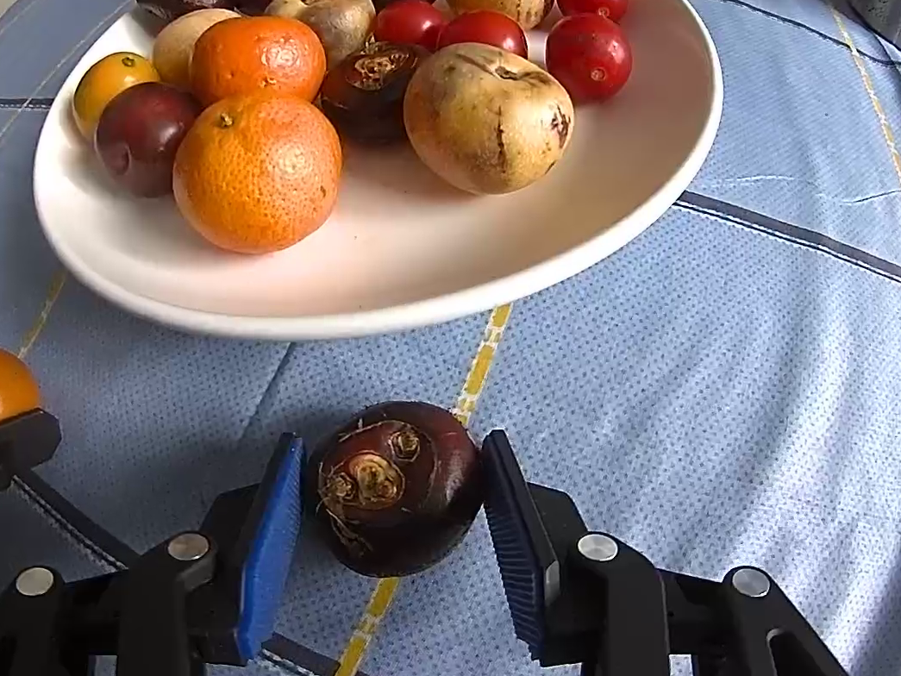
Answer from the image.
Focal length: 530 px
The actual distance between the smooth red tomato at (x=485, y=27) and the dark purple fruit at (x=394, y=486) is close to 0.144 metres.
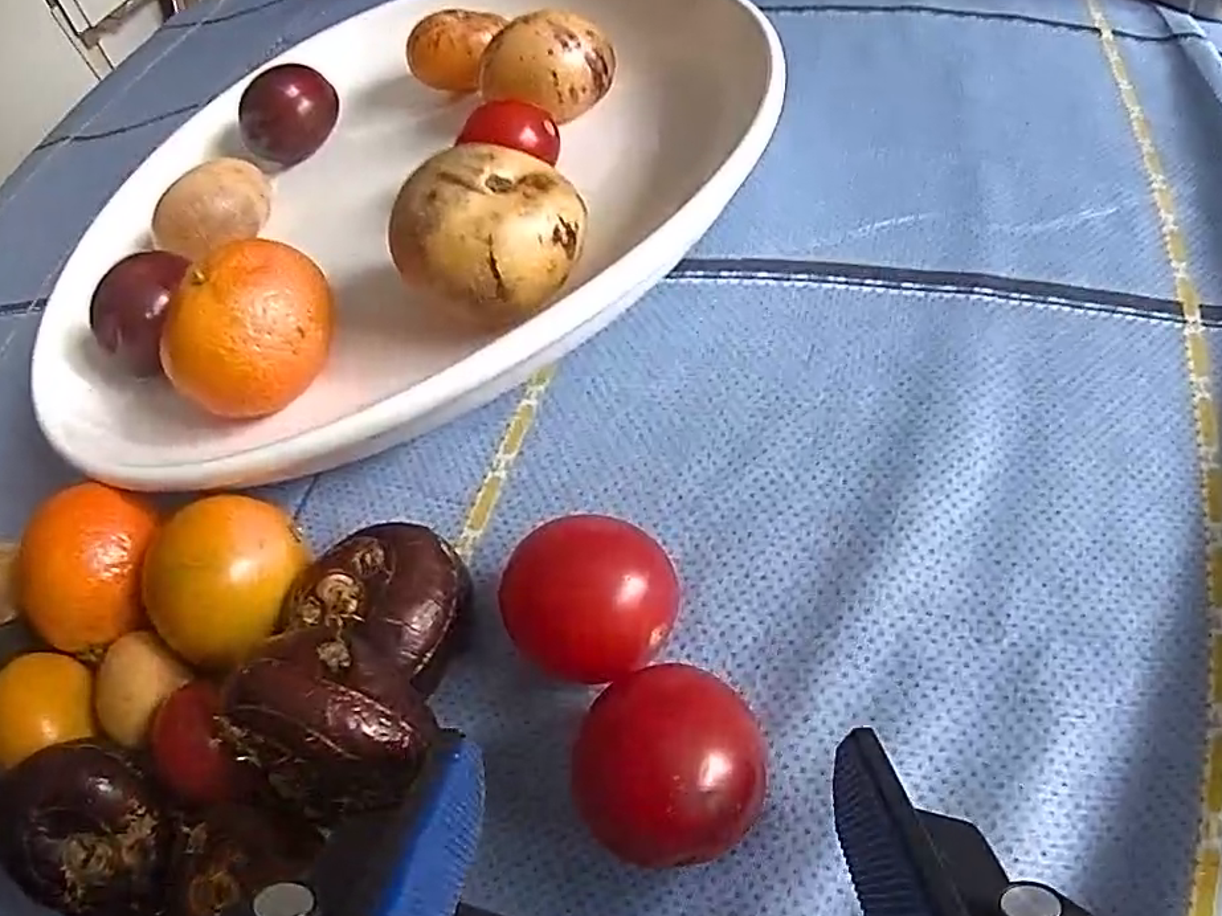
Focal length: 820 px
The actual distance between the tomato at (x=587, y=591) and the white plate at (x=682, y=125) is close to 0.160 metres.
